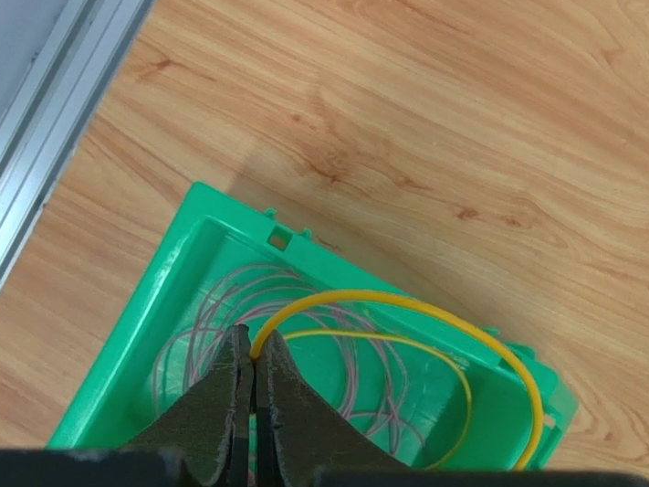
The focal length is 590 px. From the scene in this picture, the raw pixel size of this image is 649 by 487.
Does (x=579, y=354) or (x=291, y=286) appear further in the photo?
(x=579, y=354)

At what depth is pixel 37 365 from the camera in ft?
0.88

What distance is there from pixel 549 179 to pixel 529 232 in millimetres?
27

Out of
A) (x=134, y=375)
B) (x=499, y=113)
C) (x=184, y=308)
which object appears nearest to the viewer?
(x=134, y=375)

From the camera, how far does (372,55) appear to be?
0.29 meters

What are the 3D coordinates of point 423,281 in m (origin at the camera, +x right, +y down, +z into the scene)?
(0.045, 0.018, 0.285)

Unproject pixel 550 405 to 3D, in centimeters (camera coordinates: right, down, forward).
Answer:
(8.4, 6.1, 22.9)

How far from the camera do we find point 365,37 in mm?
287

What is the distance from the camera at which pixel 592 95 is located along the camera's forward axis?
0.971 feet

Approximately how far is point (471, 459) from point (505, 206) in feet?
0.38

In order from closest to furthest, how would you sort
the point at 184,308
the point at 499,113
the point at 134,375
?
the point at 134,375 → the point at 184,308 → the point at 499,113

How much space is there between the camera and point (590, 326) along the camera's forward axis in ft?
0.96

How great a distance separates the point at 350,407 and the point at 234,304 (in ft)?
0.24

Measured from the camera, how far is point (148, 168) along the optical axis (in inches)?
10.81

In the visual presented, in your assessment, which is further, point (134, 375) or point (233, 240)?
point (233, 240)

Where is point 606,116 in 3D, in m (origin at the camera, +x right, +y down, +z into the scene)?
(0.131, -0.059, 0.296)

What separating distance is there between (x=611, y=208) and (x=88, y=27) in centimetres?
27.0

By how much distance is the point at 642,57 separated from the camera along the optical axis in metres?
0.30

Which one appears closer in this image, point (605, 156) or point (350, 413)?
point (350, 413)

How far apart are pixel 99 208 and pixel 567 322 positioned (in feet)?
0.75

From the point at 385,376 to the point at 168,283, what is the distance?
124 mm

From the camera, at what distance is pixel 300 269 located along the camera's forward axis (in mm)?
203

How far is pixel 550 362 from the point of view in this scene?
290 millimetres
